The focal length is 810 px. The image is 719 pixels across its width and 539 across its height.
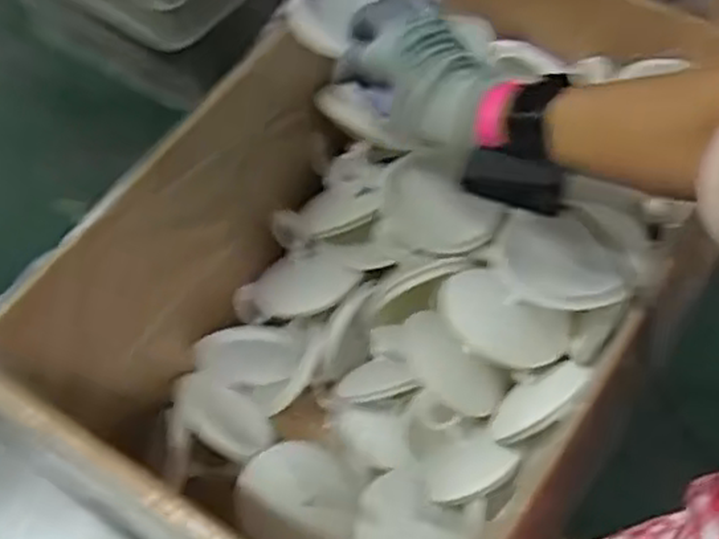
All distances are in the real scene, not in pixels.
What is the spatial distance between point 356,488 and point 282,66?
0.448m

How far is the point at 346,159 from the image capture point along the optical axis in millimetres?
891

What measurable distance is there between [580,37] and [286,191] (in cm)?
33.0

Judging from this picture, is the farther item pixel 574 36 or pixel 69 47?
pixel 69 47

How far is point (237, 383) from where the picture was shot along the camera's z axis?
3.015 feet

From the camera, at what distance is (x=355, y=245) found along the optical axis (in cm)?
89.4

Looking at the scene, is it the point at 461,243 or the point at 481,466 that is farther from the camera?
the point at 461,243

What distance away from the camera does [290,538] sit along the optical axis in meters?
0.805

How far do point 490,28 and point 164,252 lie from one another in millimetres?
419

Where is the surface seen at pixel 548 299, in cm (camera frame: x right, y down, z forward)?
(15.1, 2.6, 65.1)

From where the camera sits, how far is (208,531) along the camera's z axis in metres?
0.496

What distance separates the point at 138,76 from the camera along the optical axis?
179.0 centimetres

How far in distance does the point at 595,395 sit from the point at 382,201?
1.261ft

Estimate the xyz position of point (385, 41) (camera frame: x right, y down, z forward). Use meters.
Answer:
(0.019, -0.165, 0.613)

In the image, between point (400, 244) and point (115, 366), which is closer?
point (115, 366)

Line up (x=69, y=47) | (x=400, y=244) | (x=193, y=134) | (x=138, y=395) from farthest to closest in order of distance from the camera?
(x=69, y=47) > (x=400, y=244) > (x=138, y=395) > (x=193, y=134)

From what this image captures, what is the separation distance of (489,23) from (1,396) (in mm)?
608

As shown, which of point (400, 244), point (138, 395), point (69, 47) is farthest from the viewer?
point (69, 47)

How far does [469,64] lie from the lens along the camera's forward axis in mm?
611

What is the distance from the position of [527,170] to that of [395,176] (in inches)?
12.39

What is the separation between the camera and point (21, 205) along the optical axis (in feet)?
5.143

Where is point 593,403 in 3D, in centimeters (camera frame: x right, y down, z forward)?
(15.7, 9.0, 53.9)

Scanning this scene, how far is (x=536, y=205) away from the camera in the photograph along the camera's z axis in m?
0.537
